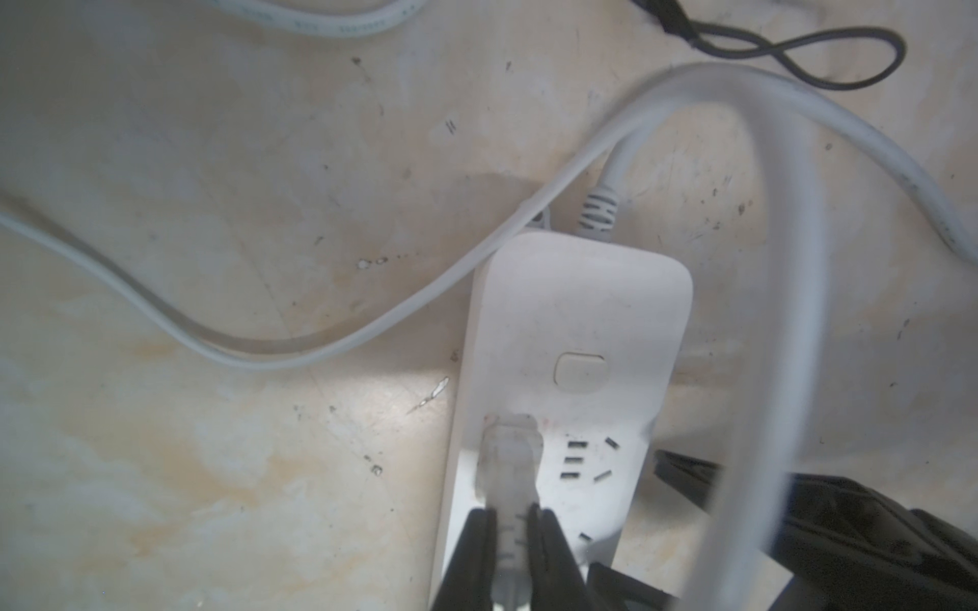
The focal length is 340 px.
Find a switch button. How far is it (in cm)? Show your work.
Position in the image: (580, 372)
Endpoints: (579, 393), (583, 353)
Apparent span = √((583 − 579)² + (393 − 353)²) = 40 px
Physical span ≈ 1.2 cm
Depth = focal length × physical span ÷ apparent span = 340 × 1.2 ÷ 40 = 10.2 cm
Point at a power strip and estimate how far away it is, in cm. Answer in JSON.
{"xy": [582, 307], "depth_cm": 10.1}
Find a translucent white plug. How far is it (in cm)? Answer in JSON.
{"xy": [510, 461], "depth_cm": 9.7}
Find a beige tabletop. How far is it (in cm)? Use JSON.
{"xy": [213, 186], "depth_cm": 9.8}
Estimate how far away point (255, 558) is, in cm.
13.5
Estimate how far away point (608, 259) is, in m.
0.10
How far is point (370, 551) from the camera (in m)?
0.15
